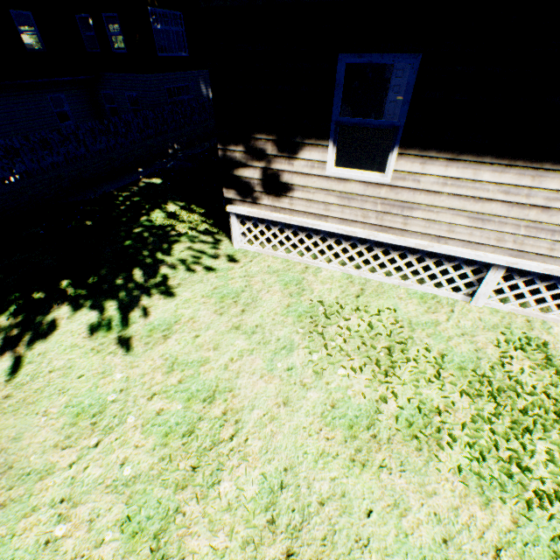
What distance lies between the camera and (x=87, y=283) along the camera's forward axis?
5523mm

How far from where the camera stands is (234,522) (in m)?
2.74

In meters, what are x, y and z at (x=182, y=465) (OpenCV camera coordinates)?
(-1.09, 2.07, 3.12)

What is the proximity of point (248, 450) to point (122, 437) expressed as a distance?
1519mm

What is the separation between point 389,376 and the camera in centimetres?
397

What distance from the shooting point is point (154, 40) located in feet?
52.0

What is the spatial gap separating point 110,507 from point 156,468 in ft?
1.58

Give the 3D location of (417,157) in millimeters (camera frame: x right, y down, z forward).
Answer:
(2013, -1796, 4090)

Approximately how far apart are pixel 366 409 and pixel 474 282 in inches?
124

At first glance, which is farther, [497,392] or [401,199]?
[401,199]

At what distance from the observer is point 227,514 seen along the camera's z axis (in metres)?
2.79

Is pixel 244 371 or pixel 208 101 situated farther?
pixel 208 101

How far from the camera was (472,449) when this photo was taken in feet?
10.7

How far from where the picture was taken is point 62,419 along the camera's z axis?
3502mm

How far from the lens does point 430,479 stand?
3.03 meters

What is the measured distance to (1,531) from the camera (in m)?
2.69

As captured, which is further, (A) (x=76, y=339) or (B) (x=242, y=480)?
(A) (x=76, y=339)

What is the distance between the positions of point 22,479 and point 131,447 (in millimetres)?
1094

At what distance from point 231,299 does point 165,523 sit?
10.5ft

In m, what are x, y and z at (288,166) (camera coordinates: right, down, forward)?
(0.15, -1.99, 4.91)

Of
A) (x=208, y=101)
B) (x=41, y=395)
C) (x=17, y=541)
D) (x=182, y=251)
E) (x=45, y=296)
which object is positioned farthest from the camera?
(x=208, y=101)

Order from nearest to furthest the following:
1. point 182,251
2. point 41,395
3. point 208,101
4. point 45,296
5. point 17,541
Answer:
point 17,541 → point 41,395 → point 45,296 → point 182,251 → point 208,101

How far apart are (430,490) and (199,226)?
6816 millimetres
